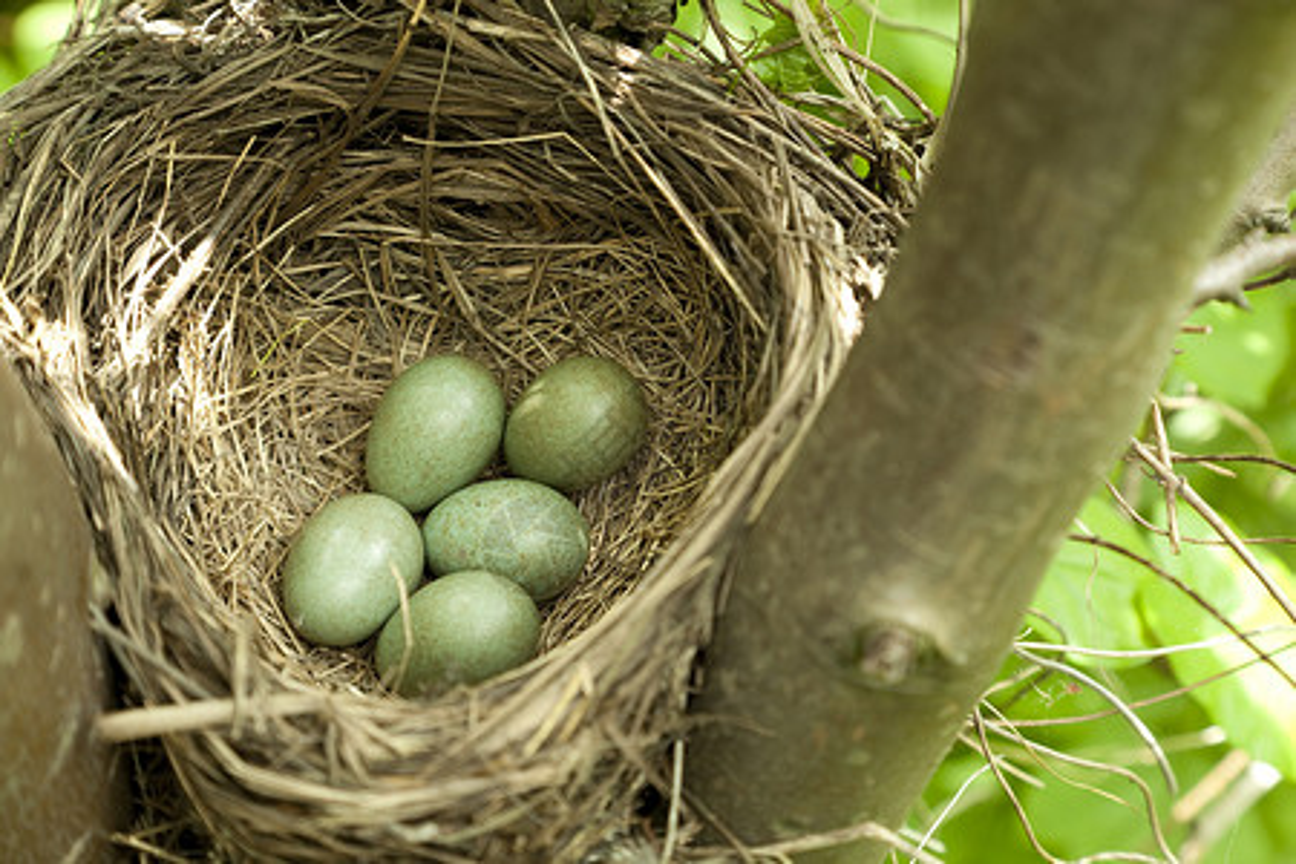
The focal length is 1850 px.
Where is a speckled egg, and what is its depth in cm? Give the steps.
Location: (459, 635)
Opposite edges: (378, 666), (534, 603)
Span in pixels = √((534 − 378)² + (666 − 603)²) = 168 px
Real span ≈ 2.7 cm
Depth = focal length × real span ÷ span in pixels = 1850 × 2.7 ÷ 168 = 29.7 cm
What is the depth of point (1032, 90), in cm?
19.6
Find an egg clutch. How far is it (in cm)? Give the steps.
Location: (462, 519)
Opposite edges: (341, 646), (609, 361)
Span in pixels = √((609 − 341)² + (646 − 361)²) = 391 px
Real span ≈ 6.7 cm
Depth = focal length × real span ÷ span in pixels = 1850 × 6.7 ÷ 391 = 31.7 cm
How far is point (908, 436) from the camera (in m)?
0.212
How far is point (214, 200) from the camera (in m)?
0.322
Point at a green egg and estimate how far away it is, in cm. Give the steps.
Location: (511, 534)
Opposite edges: (424, 522), (588, 548)
Span in pixels = √((588 − 424)² + (548 − 522)²) = 166 px
Real span ≈ 2.9 cm
Depth = focal length × real span ÷ span in pixels = 1850 × 2.9 ÷ 166 = 32.3 cm
